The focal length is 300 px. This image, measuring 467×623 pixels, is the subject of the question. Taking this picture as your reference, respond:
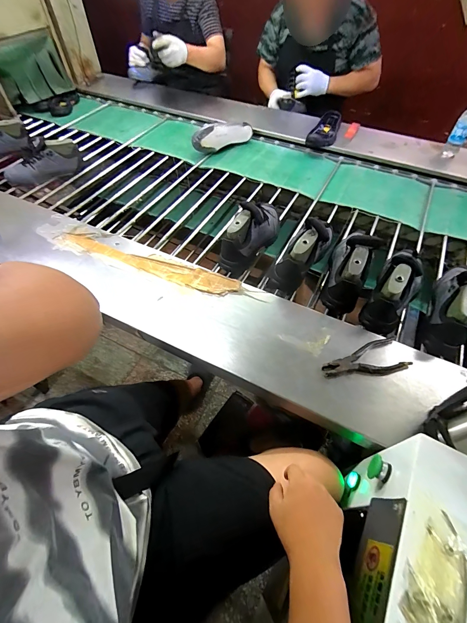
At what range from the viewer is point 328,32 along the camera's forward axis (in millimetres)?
1587

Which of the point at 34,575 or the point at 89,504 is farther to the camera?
the point at 89,504

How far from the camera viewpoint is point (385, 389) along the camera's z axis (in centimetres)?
62.1

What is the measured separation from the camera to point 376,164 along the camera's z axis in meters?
1.245

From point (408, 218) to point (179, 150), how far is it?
3.130ft

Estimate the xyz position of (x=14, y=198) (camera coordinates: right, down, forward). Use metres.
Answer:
(-0.762, -0.392, 1.032)

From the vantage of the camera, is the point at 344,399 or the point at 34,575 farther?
the point at 344,399

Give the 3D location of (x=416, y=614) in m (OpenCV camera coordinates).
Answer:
(0.191, 0.317, 0.310)

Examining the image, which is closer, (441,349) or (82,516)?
(82,516)

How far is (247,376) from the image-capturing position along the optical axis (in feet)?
2.090

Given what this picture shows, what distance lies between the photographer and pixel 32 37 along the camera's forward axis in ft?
4.411

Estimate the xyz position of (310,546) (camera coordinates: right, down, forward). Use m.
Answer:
(0.090, 0.276, 0.348)

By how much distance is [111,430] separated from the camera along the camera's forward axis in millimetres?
534

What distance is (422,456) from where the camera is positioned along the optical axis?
15.87 inches

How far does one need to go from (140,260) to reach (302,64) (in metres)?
1.489

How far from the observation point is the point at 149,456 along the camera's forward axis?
0.513m

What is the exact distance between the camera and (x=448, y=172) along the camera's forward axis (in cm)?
121.6

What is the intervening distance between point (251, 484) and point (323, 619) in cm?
24.2

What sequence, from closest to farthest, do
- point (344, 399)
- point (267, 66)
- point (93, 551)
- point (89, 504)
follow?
point (93, 551), point (89, 504), point (344, 399), point (267, 66)

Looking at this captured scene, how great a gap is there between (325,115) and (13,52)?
57.22 inches

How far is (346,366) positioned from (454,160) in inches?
45.85

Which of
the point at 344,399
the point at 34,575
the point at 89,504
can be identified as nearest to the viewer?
the point at 34,575

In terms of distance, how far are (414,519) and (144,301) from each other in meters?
0.645
